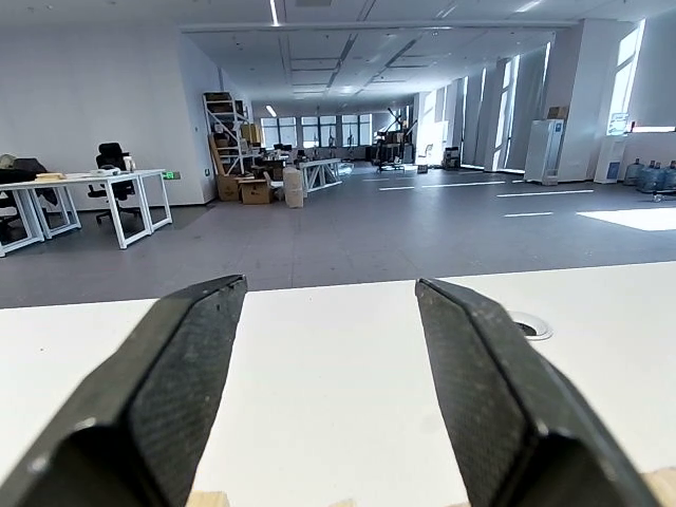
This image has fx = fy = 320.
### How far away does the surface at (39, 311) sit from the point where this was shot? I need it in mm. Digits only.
418

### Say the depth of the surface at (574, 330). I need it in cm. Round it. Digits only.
34

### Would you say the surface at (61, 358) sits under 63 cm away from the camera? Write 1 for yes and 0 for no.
1

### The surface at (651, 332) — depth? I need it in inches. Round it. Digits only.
13

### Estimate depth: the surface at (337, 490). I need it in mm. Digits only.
192

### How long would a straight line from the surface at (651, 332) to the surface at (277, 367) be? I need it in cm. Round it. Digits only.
38

